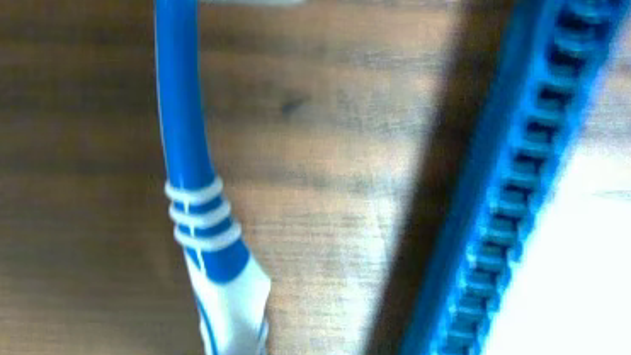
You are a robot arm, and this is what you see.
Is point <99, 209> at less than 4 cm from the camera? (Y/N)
N
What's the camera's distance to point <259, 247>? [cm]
9.5
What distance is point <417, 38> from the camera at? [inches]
3.4
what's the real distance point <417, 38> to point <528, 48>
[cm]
1.5
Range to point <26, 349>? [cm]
9.8
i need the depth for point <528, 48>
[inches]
3.2
